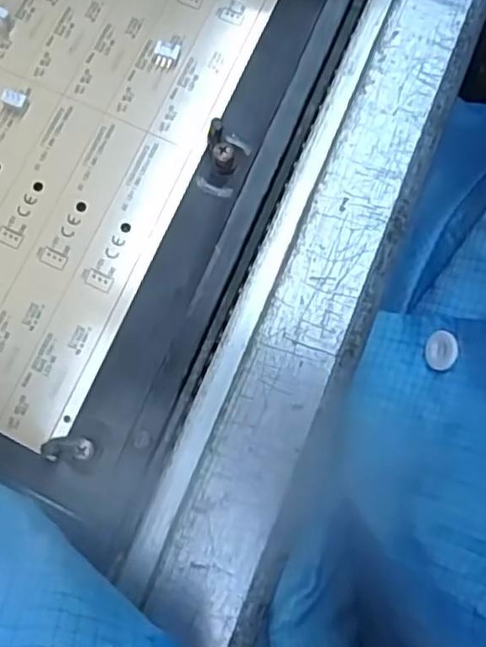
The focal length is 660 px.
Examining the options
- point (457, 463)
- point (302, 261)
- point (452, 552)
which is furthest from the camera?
point (457, 463)

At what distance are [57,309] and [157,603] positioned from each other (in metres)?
0.10

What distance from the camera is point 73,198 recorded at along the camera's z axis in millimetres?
256

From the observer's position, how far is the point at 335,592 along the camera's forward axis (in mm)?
446

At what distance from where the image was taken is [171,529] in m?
0.24

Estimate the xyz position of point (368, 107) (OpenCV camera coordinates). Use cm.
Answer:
(5.0, -8.8, 26.4)

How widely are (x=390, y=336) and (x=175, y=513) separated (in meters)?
0.19

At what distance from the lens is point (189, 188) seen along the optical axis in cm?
26.5

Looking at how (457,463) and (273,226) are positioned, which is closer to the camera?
(273,226)

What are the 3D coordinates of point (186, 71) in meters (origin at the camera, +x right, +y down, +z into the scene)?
(-0.023, -0.109, 0.267)

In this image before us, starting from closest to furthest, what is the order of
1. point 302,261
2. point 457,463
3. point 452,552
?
point 302,261 → point 452,552 → point 457,463

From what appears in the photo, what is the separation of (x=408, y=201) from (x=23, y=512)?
17.6 centimetres

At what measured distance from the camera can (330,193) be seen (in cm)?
25.8

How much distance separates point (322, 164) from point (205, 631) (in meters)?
0.17

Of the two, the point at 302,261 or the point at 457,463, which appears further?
the point at 457,463

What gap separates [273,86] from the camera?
0.27 meters

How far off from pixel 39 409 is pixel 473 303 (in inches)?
8.87

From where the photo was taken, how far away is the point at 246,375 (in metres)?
0.25

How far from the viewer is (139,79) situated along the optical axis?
0.27 metres

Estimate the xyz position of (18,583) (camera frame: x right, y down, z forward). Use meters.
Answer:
(-0.061, 0.067, 0.187)

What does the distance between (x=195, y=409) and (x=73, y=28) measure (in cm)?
16.8

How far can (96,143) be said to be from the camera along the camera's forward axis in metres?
0.26

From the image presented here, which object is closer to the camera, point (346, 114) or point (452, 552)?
point (346, 114)
